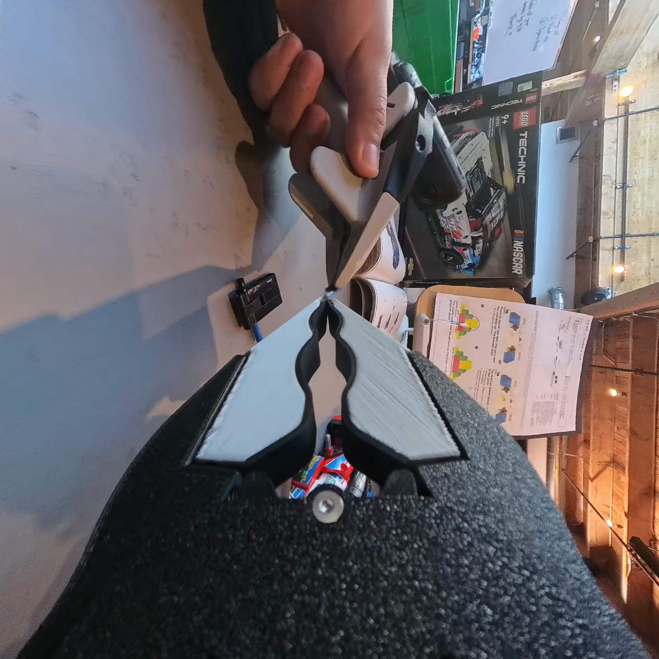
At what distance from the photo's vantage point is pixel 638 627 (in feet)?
12.870

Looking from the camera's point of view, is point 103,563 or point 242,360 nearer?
point 103,563

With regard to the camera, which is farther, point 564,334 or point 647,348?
point 647,348

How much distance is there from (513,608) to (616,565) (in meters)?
7.765

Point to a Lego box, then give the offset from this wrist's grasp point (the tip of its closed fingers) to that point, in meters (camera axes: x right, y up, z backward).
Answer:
(492, 199), offset (0.355, 0.268, -0.449)

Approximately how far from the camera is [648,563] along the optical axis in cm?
335.4

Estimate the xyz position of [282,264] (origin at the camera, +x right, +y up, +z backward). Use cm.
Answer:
(-3.9, 5.4, -23.0)

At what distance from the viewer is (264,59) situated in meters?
0.155

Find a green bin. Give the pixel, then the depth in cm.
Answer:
(424, 43), 36.2 cm

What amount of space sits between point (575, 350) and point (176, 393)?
0.827 metres

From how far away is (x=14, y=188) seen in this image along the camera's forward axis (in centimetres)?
9.1

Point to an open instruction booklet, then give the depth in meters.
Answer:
(386, 310), 0.405 meters

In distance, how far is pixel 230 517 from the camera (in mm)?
50

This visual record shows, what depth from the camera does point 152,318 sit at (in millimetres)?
135

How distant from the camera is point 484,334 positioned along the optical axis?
0.575m

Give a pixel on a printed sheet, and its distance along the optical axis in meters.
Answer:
(499, 363), 0.582 meters

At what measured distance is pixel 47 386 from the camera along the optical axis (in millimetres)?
101

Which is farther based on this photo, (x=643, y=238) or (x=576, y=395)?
(x=643, y=238)

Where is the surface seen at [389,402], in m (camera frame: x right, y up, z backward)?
(0.017, -0.021, -0.078)

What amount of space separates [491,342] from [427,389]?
0.583 meters

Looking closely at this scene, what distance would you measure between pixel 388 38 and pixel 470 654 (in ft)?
0.792
